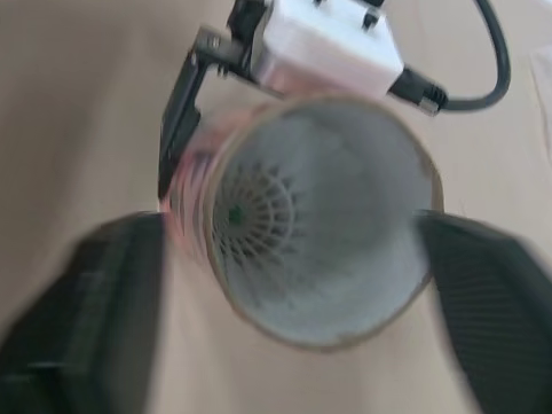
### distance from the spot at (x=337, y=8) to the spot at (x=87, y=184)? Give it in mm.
159mm.

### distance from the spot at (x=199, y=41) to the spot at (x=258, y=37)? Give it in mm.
51mm.

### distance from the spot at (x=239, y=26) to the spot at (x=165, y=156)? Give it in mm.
66mm.

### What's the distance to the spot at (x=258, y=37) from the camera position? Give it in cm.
14.3cm.

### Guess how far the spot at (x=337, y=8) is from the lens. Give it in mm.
147mm.

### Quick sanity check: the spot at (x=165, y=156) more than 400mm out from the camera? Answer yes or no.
No.

